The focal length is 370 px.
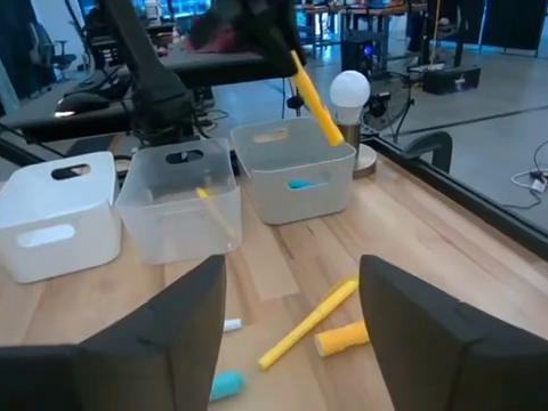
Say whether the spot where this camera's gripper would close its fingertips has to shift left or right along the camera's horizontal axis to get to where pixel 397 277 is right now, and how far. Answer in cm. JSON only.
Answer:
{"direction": "right", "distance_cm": 2.3}

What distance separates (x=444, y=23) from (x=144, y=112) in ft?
14.734

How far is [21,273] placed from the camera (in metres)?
0.408

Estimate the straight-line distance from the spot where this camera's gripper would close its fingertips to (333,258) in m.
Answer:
0.318

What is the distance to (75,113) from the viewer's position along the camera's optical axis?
850 millimetres

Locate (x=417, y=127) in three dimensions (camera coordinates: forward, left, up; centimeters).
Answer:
(314.5, -119.5, 65.4)

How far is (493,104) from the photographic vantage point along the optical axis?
3.492 m

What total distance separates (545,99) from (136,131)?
13.171 feet

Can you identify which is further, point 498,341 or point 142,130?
point 142,130

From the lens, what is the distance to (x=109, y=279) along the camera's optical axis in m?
0.416

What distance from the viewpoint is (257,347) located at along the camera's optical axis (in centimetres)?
32.1

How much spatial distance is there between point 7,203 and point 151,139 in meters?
0.215

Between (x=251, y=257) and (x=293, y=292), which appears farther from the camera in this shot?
(x=251, y=257)

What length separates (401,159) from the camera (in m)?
0.607

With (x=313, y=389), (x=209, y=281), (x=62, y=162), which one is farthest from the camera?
(x=62, y=162)

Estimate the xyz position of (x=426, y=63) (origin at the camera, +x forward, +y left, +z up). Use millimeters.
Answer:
(4091, -1656, 1548)

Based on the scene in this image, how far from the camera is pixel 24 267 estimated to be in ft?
1.330

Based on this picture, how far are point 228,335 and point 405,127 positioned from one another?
316.4 centimetres

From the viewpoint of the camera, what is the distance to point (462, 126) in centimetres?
309.3

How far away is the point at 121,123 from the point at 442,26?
4.297 m

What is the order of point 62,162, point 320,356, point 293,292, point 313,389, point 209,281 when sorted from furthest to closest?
point 62,162 → point 293,292 → point 320,356 → point 313,389 → point 209,281

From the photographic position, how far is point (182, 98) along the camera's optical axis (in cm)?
56.5

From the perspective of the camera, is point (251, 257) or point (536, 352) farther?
point (251, 257)

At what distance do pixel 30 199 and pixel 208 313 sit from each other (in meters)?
0.553

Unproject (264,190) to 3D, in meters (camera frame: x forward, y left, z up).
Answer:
(0.460, 0.013, 0.019)

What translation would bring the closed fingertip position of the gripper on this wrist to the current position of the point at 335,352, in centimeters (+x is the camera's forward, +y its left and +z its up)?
(19.6, -4.3, -10.2)

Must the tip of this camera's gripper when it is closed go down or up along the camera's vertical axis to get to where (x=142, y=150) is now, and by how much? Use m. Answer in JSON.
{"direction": "up", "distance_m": 0.102}
